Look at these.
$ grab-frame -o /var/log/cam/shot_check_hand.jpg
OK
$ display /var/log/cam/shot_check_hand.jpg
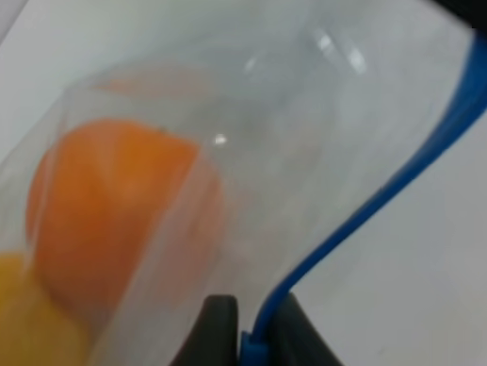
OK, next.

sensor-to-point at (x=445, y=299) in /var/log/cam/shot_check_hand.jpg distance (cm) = 18
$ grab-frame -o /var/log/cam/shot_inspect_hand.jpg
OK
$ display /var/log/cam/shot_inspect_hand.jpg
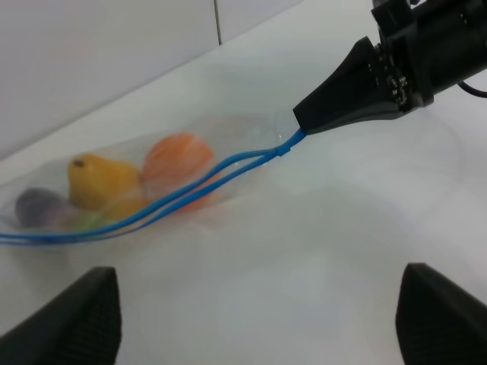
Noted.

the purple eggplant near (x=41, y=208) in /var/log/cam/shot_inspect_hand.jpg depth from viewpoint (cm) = 49
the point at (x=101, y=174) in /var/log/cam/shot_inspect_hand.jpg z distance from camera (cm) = 48
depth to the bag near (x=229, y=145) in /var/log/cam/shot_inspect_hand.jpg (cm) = 56
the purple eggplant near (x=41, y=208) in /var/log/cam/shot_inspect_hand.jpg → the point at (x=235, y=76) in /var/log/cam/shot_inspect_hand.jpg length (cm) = 31
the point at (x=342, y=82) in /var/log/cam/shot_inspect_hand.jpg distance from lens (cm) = 31
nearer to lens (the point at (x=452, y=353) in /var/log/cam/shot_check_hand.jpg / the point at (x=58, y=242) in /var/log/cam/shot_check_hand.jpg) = point at (x=452, y=353) in /var/log/cam/shot_check_hand.jpg
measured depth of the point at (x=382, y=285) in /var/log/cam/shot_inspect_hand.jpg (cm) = 42
